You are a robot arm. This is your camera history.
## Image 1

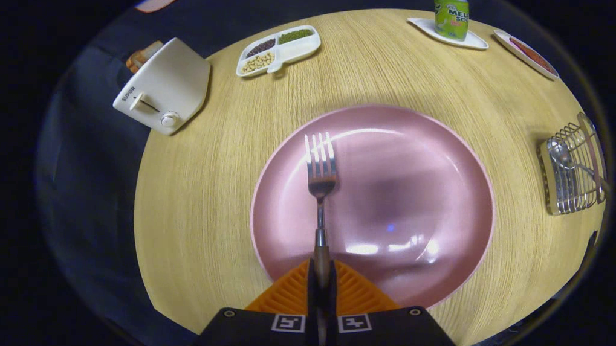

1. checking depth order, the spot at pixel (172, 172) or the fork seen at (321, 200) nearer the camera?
fork seen at (321, 200)
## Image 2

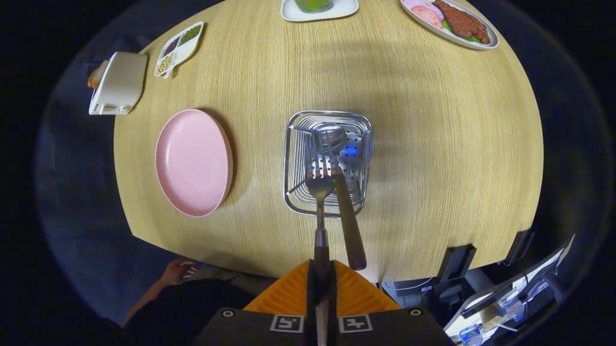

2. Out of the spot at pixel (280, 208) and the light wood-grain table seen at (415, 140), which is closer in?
light wood-grain table seen at (415, 140)
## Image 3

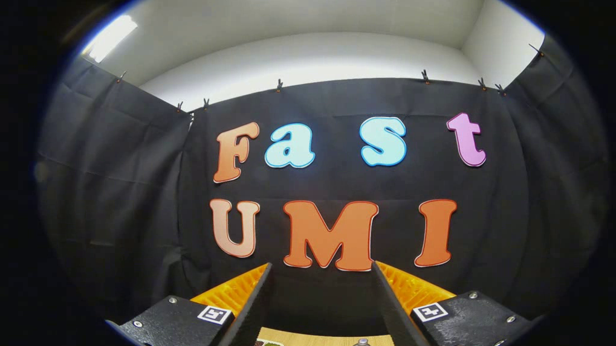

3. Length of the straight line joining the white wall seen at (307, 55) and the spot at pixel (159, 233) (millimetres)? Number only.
2082
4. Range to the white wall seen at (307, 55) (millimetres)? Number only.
1677
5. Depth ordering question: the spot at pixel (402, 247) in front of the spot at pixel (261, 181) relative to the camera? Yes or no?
Yes.
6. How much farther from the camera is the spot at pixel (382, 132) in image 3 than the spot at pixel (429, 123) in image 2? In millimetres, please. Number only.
458
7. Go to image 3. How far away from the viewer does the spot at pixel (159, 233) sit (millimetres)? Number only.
779
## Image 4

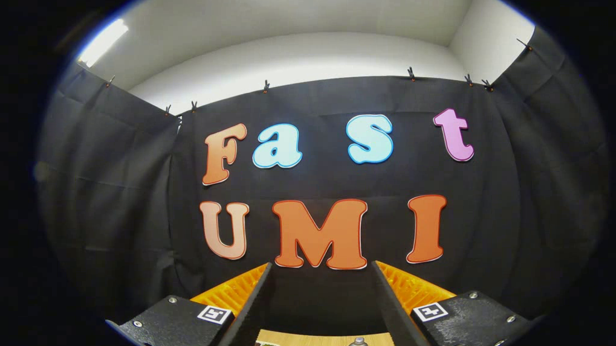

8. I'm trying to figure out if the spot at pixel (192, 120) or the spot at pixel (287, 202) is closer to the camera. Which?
spot at pixel (287, 202)
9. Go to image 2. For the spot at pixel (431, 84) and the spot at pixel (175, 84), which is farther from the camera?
spot at pixel (175, 84)
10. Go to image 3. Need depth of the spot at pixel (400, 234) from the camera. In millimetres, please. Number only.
574
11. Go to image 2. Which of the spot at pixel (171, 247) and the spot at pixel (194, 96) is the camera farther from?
spot at pixel (171, 247)
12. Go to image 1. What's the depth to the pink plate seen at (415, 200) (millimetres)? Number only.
151
